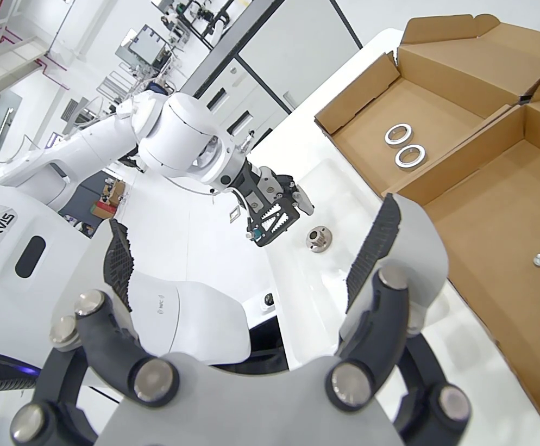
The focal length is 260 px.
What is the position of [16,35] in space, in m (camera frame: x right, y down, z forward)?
(-5.000, -3.675, 4.239)

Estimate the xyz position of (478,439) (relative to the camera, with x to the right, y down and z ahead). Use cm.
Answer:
(22.3, 23.1, 27.8)

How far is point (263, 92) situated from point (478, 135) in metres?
0.819

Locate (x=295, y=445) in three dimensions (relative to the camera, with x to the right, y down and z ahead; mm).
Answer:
(5, 43, 52)

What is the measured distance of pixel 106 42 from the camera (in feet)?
14.778

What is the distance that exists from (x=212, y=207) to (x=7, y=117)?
17.554 feet

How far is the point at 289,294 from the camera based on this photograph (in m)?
0.536

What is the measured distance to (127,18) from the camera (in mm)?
4326

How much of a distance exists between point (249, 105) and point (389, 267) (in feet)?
3.486

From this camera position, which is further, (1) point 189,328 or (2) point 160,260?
(2) point 160,260

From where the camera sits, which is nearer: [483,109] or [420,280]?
[420,280]

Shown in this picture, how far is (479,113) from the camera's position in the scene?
16.58 inches

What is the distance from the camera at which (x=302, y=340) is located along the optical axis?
47.1 cm

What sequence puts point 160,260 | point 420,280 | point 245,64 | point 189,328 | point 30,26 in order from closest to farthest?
point 420,280 → point 189,328 → point 245,64 → point 160,260 → point 30,26

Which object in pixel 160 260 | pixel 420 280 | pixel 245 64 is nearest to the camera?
pixel 420 280

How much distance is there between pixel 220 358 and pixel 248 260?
138.7 cm

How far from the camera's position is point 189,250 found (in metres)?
2.621

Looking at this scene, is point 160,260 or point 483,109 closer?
point 483,109

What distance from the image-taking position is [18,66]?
13.295ft

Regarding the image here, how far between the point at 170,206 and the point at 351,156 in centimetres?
336.8

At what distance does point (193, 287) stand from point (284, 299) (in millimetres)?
206

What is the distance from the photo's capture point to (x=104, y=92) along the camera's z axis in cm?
476.1

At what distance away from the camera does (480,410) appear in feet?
0.948
